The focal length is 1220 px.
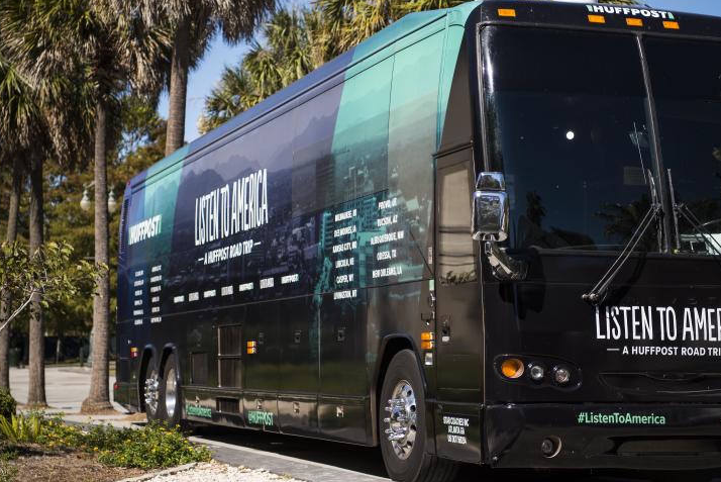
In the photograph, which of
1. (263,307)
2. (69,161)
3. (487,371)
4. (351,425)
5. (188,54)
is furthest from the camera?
(69,161)

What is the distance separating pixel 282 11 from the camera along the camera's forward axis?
30786mm

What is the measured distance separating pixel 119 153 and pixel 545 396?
137 feet

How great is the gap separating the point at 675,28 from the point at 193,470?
539 centimetres

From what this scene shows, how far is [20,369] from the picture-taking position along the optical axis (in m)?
63.2

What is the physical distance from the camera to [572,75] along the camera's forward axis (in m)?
8.65

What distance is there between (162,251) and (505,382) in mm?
9892

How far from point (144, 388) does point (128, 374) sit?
0.75 meters

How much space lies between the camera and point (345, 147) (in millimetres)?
11042

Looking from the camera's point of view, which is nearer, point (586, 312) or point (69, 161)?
point (586, 312)

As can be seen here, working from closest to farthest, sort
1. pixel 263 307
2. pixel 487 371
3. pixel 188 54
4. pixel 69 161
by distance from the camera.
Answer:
pixel 487 371 < pixel 263 307 < pixel 188 54 < pixel 69 161

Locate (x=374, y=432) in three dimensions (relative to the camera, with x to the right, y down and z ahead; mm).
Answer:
(112, 1571, 10030)

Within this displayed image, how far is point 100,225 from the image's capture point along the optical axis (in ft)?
77.8

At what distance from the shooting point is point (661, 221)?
8.39 m

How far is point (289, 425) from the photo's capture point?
1217 cm

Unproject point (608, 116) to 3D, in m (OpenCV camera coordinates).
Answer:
(1.76, -0.88, 8.59)

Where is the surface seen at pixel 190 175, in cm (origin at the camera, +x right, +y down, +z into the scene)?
(-227, -88, 1631)

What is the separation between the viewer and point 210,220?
49.8 feet

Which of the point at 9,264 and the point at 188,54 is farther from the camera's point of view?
the point at 188,54

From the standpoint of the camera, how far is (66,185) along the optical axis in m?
54.5

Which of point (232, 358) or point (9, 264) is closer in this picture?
point (9, 264)

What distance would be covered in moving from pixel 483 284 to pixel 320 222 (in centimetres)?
357

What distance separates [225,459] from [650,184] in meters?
4.75
